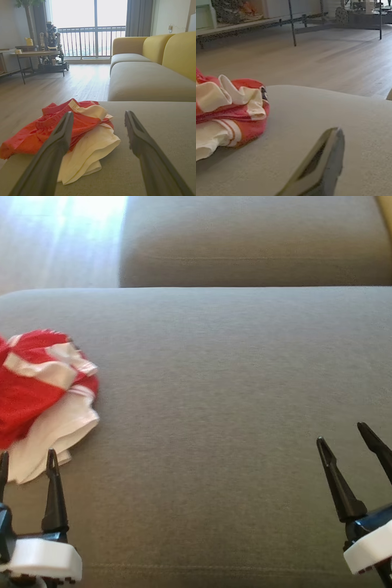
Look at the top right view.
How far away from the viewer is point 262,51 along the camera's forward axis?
8.458ft

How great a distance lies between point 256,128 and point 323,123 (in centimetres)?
9.3

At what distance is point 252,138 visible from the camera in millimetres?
468

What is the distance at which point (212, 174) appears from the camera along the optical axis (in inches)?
16.26

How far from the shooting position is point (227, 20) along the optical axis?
2.817 metres

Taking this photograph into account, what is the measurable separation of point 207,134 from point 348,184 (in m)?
0.191

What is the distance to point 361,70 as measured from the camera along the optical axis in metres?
1.971

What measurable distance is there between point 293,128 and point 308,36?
2542 millimetres

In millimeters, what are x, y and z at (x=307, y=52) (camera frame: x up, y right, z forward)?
(345, 106, 2490)

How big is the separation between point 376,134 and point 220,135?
19.6cm

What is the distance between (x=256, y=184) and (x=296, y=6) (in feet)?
9.736

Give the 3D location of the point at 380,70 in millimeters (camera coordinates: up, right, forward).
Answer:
(179, 525, 1941)

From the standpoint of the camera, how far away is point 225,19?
9.247ft

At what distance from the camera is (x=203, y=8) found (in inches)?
99.32

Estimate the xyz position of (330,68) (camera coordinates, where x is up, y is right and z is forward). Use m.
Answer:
(0.192, 0.226, 2.076)

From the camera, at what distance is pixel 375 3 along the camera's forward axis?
3.266 m

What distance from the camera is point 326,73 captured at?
1976 millimetres
